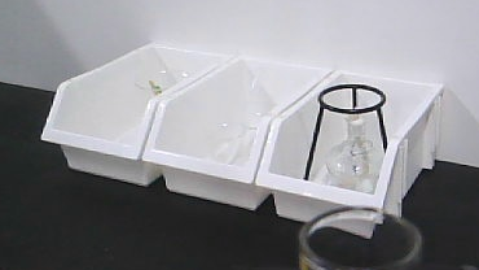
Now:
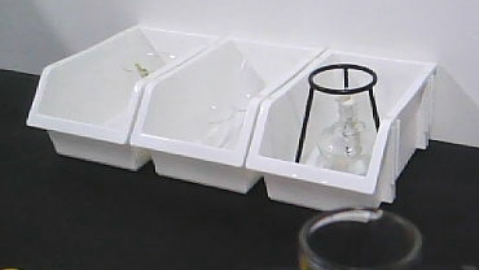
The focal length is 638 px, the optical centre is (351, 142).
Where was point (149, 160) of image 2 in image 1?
[160, 176]
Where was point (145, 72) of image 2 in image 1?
[158, 89]
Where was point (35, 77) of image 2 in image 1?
[50, 93]
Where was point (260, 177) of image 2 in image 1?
[269, 194]
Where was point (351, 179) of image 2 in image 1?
[359, 197]
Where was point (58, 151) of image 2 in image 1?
[71, 165]
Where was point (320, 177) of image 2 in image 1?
[328, 194]
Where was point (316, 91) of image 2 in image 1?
[326, 110]
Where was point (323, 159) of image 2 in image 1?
[331, 177]
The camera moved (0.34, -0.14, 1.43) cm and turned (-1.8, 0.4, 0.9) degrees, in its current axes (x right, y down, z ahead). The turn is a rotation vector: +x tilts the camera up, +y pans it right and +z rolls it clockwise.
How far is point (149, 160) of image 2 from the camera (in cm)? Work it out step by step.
Same point in image 1: (160, 176)
Lens distortion: small
With the camera's turn undone = (160, 176) rotated by (1.8, -0.4, -0.9) degrees = (156, 159)
Disparity in x = 156 − 149 = 7 px, too small to triangulate
Estimated depth ≈ 84.0 cm
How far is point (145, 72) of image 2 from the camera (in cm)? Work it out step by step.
Same point in image 1: (158, 89)
Lens distortion: small
With the camera's turn undone = (158, 89) rotated by (1.8, -0.4, -0.9) degrees = (152, 72)
Disparity in x = 152 − 145 = 7 px, too small to triangulate
Estimated depth ≈ 96.7 cm
